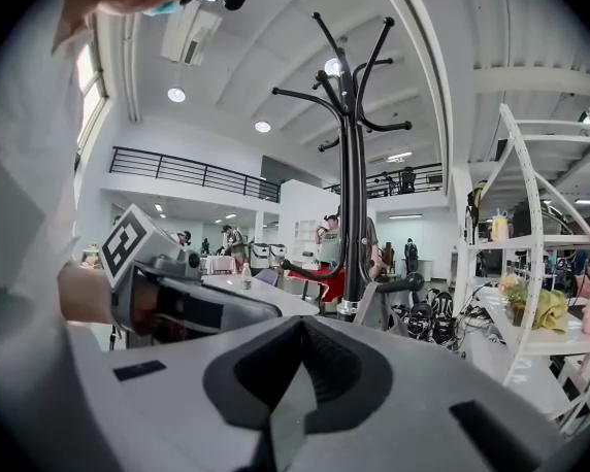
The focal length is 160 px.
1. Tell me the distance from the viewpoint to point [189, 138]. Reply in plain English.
It's roughly 14.4ft from the lens.
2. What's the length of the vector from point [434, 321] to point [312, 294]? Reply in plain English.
I get 7.2ft.
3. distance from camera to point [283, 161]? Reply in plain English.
That's 20.8ft.
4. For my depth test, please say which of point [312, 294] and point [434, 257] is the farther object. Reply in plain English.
Point [434, 257] is the farther one.
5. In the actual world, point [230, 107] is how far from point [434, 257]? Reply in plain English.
Around 29.2ft, point to point.
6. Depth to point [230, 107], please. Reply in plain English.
About 15.5ft from the camera.
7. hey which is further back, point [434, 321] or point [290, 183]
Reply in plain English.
Point [290, 183] lies farther out.
